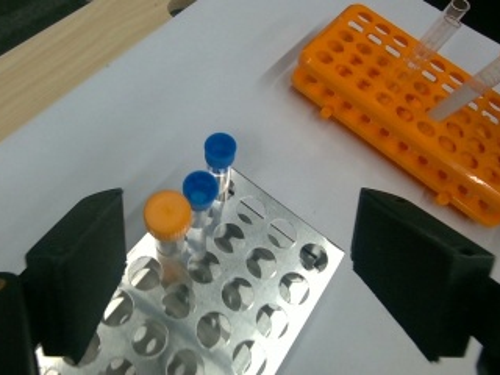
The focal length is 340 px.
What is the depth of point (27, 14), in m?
1.211
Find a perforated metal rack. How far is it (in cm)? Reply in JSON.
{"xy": [205, 316], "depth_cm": 18.1}
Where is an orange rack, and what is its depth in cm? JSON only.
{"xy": [471, 152], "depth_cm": 29.9}
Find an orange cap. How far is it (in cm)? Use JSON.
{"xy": [166, 213], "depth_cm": 14.6}
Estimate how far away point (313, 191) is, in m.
0.312
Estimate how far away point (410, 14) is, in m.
0.449
